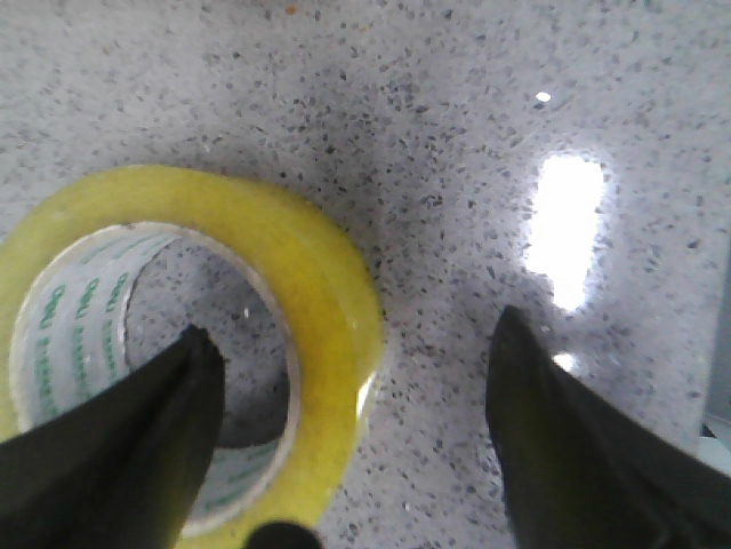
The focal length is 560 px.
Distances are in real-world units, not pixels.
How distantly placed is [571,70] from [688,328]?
0.08 m

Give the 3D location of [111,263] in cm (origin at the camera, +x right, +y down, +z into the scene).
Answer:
(-8.0, 0.5, 17.7)

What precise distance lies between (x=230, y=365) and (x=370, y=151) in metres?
0.09

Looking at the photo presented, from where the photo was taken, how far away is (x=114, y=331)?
0.20m

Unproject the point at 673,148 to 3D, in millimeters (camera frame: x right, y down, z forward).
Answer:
(90, -30, 166)

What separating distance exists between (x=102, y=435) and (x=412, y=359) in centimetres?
12.1

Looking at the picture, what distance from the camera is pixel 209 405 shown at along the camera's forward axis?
4.06 inches

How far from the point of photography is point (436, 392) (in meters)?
0.18

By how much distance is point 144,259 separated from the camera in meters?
0.19

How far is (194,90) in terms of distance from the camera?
193mm

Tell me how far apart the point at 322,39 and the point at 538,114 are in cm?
7.3

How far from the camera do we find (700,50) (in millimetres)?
164

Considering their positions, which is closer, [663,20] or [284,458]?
[284,458]

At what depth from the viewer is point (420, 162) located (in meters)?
0.18

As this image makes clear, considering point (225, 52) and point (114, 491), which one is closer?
point (114, 491)

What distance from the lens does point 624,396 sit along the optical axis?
0.17 m

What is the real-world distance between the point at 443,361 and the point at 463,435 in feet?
0.08

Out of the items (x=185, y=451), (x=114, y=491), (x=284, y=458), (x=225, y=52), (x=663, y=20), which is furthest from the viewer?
(x=225, y=52)

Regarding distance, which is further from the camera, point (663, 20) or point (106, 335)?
point (106, 335)

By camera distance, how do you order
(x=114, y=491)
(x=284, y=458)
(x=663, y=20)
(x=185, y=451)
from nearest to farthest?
(x=114, y=491) < (x=185, y=451) < (x=284, y=458) < (x=663, y=20)

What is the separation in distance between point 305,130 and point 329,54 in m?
0.03

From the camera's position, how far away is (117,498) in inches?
2.93

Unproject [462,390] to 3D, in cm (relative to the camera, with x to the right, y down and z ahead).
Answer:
(3.1, 4.5, 18.0)
